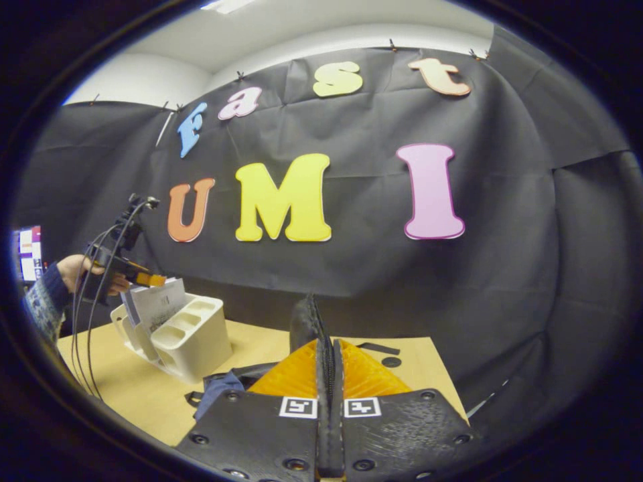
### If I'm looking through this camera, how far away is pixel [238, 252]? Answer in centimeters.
~72.7 cm

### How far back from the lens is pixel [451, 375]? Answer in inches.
~19.9 in

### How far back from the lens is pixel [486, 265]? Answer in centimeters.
~47.2 cm

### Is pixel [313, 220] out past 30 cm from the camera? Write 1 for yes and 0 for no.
1

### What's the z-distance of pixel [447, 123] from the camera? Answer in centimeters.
~48.6 cm

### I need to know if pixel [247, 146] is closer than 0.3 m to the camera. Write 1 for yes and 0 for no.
0

